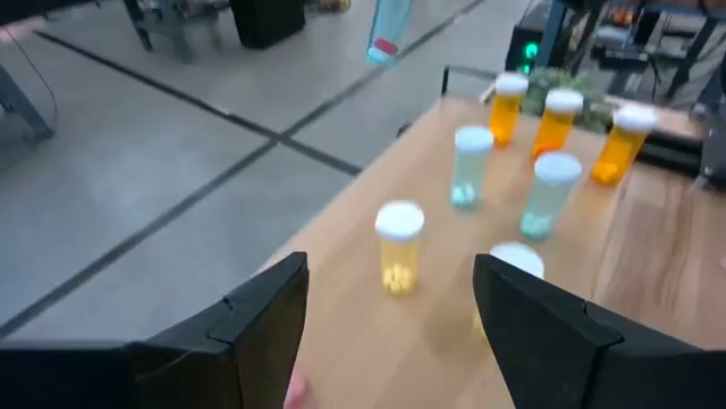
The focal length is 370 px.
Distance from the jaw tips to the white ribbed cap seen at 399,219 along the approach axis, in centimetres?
Estimated 9.4 cm.

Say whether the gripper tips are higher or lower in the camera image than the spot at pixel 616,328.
The gripper tips are higher in the camera image.

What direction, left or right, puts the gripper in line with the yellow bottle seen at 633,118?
I'm going with right.

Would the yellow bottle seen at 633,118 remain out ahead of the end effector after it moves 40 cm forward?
nope

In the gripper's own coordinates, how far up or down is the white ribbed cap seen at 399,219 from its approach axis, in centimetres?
You'd move 2.1 cm down.

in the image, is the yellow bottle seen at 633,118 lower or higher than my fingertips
In the image, the yellow bottle seen at 633,118 appears higher than the fingertips.

